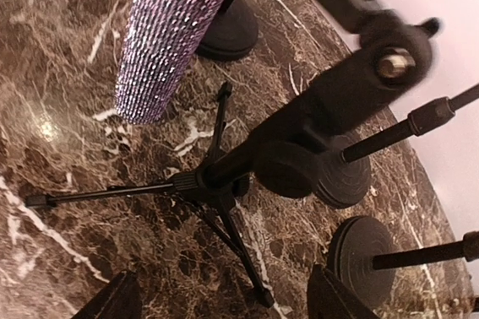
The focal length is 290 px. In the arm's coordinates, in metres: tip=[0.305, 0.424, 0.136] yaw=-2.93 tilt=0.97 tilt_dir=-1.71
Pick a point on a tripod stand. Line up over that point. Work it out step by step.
Tripod stand: pixel (207, 184)
Going straight down, the gripper lands at: (150, 274)
Error right in the image ~ 0.016 m
Error up in the image ~ 0.055 m
Image right, in the arm's axes = (cos(yaw), sin(yaw)) = (cos(-2.93), sin(-2.93)) = (-0.978, -0.210)
Image up, in the arm's axes = (-sin(yaw), cos(yaw)) = (0.210, -0.978)
Move = error right * image right + error up * image up = 0.016 * (-0.978, -0.210) + 0.055 * (0.210, -0.978) = (-0.004, -0.057) m
New position = tip + move = (0.305, 0.424) + (-0.004, -0.057) = (0.301, 0.367) m
Distance to move = sqrt((-0.004)**2 + (-0.057)**2) = 0.057 m
Lined up before moving (within 0.02 m)? 0.057 >= 0.02, so no
